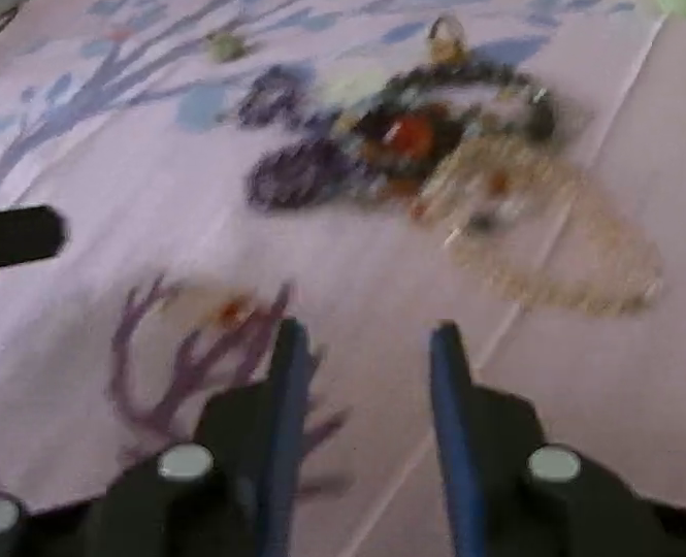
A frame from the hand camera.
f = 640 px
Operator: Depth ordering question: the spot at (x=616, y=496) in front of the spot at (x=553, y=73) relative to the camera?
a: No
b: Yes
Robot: b: Yes
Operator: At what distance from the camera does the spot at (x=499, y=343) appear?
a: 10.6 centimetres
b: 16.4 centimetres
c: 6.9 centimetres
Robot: b: 16.4 centimetres
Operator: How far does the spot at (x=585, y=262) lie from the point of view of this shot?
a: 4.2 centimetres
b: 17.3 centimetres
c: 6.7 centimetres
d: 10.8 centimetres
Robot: b: 17.3 centimetres
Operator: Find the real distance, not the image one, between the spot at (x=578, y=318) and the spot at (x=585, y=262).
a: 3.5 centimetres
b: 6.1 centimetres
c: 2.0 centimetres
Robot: c: 2.0 centimetres
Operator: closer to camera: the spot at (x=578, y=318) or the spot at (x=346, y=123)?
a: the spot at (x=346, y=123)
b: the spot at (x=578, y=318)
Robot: b: the spot at (x=578, y=318)
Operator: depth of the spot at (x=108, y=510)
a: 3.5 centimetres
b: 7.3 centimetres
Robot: b: 7.3 centimetres
